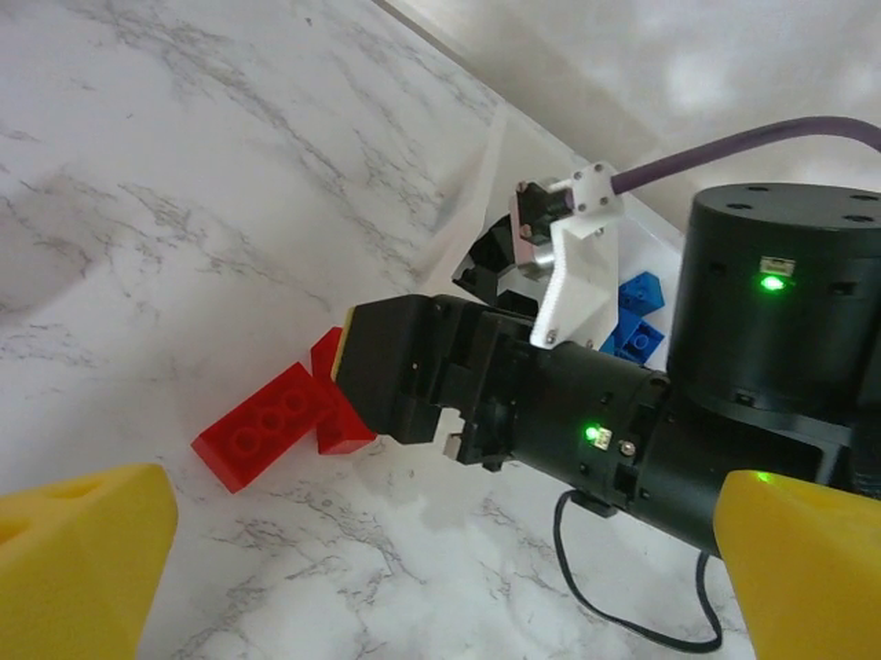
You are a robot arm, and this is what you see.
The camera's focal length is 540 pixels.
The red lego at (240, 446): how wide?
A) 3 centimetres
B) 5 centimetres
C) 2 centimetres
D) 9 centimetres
A

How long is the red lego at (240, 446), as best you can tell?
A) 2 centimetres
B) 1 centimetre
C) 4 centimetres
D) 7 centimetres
D

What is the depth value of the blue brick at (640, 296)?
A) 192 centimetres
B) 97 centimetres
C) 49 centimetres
C

